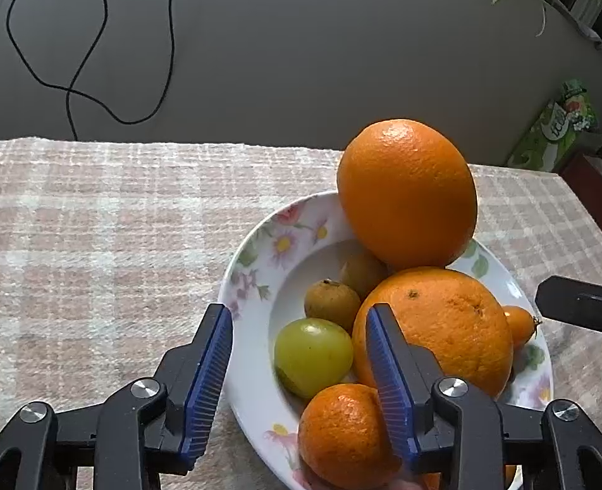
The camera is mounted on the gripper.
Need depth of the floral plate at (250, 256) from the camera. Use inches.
6.8 inches

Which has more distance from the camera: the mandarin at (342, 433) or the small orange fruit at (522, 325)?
The small orange fruit

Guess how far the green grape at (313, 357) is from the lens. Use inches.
5.7 inches

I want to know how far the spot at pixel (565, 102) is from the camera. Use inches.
27.7 inches

